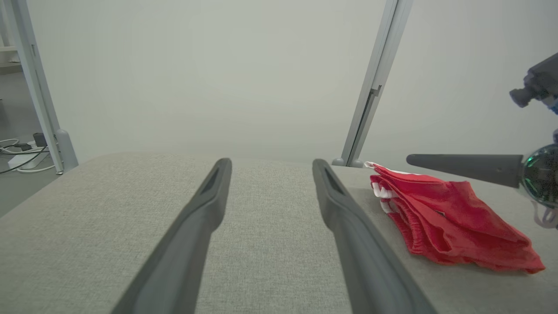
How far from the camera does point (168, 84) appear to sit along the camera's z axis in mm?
653

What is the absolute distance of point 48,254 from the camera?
0.211 m

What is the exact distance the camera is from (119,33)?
586mm

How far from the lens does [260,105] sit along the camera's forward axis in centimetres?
68.6

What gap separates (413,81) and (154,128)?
849mm

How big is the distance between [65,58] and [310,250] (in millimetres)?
864

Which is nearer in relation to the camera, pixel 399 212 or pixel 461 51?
pixel 399 212

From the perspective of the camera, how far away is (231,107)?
0.689m

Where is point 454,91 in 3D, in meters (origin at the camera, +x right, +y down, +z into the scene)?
(0.558, -0.184, 0.669)

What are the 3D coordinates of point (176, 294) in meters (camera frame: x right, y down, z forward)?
(-0.026, 0.037, 0.053)

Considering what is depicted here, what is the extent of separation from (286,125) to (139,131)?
50.3 cm

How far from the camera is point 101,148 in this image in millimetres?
752

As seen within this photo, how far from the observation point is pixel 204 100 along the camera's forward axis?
677 millimetres

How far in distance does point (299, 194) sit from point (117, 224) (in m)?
0.247

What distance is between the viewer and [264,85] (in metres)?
0.657

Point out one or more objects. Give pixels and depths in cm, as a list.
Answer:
- garment (444, 218): 25.8 cm

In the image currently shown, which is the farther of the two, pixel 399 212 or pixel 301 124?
pixel 301 124

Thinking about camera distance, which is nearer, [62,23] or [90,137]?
[62,23]
